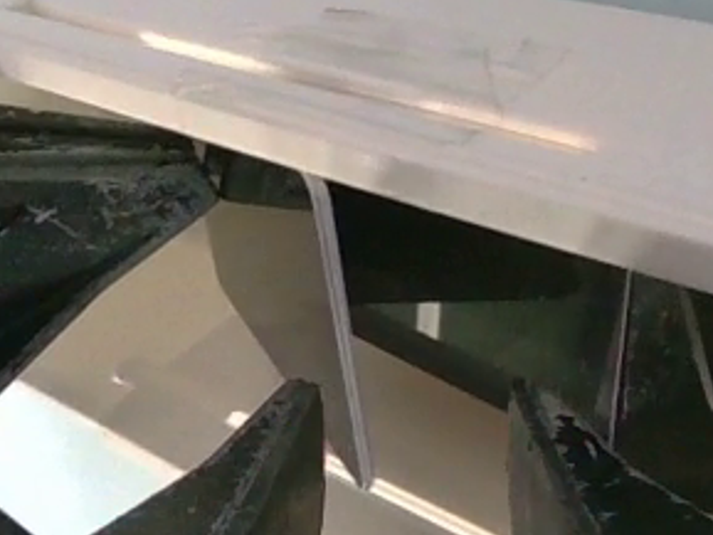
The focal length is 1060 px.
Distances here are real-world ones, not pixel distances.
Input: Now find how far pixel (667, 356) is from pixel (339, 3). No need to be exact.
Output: 3 inches
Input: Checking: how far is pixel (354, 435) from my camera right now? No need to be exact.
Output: 8 inches
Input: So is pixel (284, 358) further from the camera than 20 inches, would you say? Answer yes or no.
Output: no
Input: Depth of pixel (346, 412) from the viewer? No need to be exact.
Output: 8 inches
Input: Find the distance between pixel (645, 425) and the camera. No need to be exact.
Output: 7 inches
